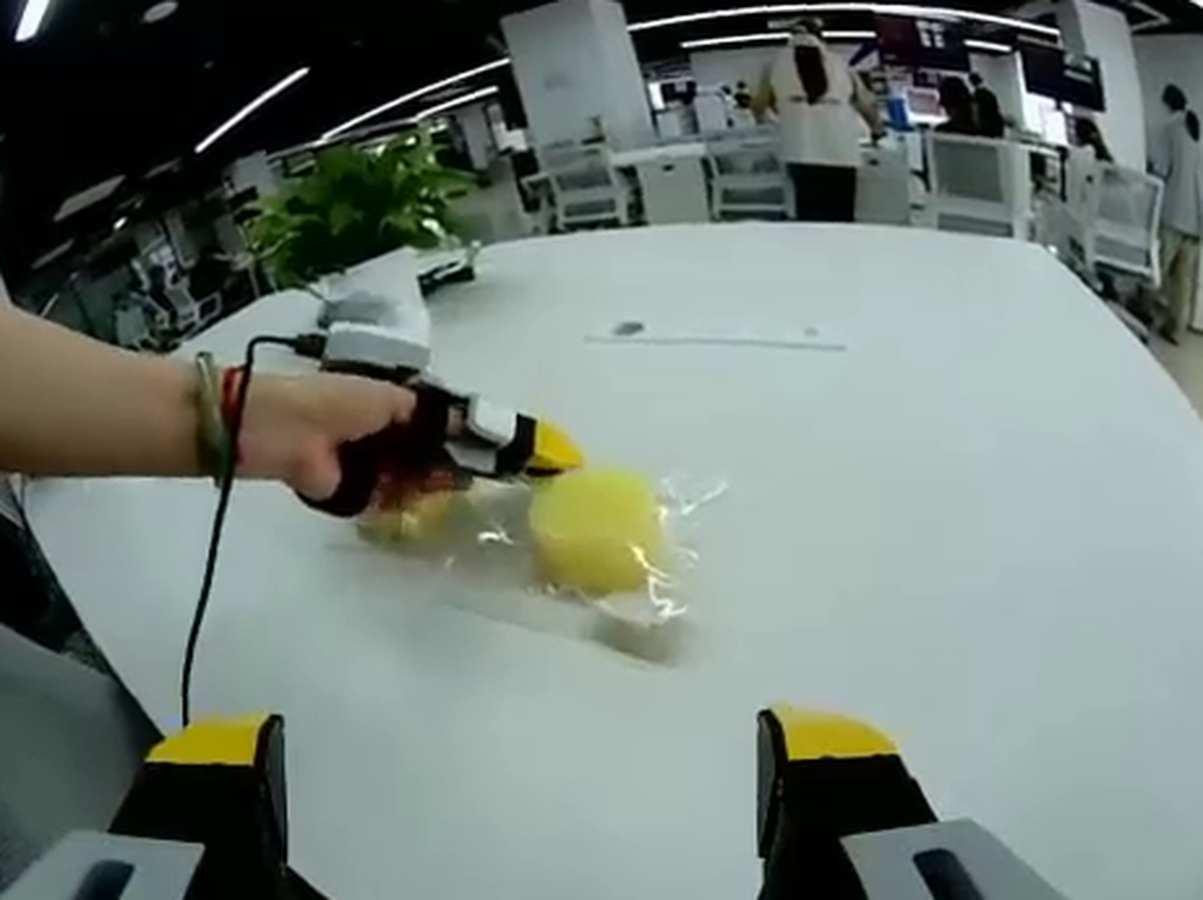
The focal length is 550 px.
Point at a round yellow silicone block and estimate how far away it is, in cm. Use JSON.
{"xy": [596, 520], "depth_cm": 30.9}
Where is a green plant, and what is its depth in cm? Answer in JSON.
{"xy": [364, 202], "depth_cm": 72.9}
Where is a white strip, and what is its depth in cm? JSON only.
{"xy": [298, 71], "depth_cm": 412.5}
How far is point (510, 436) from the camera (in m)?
0.343
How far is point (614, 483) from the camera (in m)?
0.327
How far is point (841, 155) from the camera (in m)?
1.930
